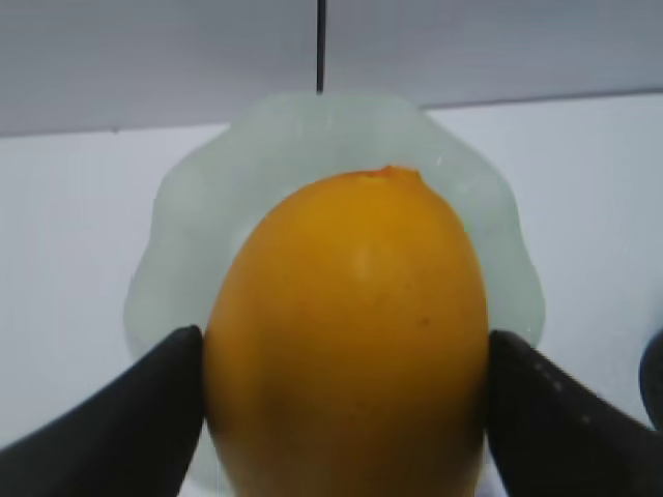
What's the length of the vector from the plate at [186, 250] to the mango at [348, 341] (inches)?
8.1
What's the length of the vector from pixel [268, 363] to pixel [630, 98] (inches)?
14.1
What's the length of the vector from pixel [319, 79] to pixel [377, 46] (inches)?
1.8
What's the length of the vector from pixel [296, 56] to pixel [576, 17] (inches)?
6.2
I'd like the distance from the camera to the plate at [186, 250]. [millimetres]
277
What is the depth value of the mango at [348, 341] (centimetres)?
8.9
